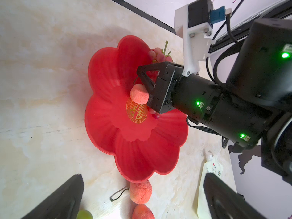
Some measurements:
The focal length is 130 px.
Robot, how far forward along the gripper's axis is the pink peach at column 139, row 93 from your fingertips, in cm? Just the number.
17.4
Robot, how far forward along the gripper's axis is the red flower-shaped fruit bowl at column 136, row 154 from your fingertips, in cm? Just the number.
12.1
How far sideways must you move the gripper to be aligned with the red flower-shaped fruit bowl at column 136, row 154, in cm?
left by 1.0
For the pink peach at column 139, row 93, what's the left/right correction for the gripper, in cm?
left by 0.3
